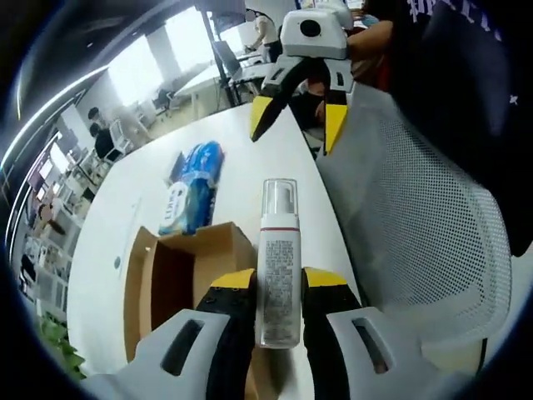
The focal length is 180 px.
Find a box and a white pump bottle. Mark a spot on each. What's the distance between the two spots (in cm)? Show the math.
Box: at (175, 279), depth ~ 25.0 cm
White pump bottle: at (278, 274), depth ~ 9.8 cm
Offset across the image ~ 20.7 cm
Depth offset = 25.0 - 9.8 = 15.2 cm
Total distance = sqrt(offset across the image**2 + depth offset**2) = sqrt(20.7**2 + 15.2**2) = 25.7 cm
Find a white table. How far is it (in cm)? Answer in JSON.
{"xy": [276, 162], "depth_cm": 43.7}
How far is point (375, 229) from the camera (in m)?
0.246
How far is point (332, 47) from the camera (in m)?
0.135
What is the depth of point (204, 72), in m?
2.276
